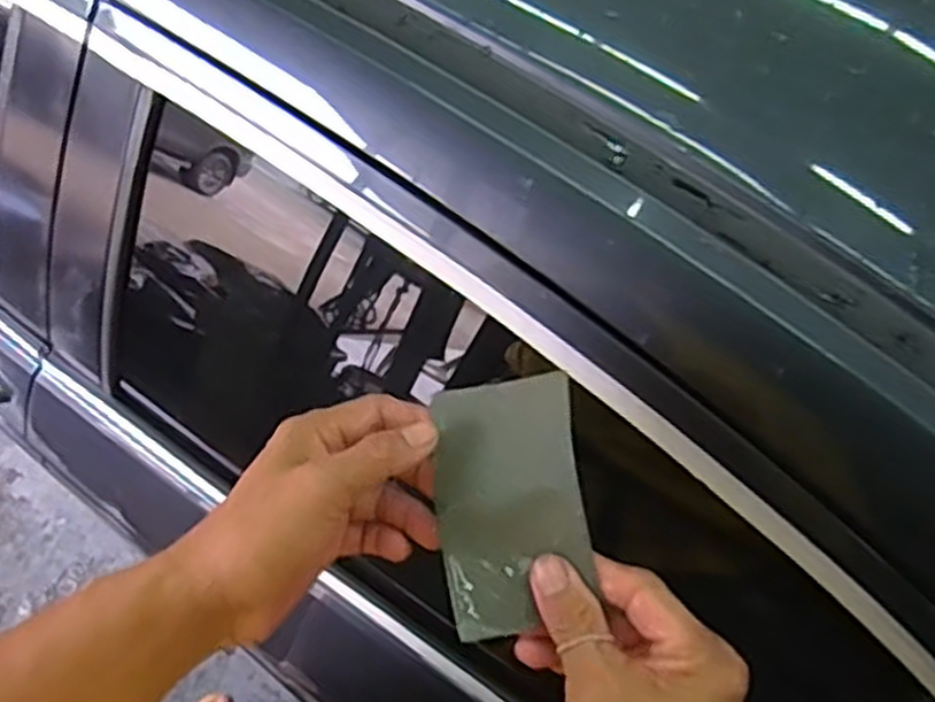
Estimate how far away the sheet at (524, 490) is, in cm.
39.5
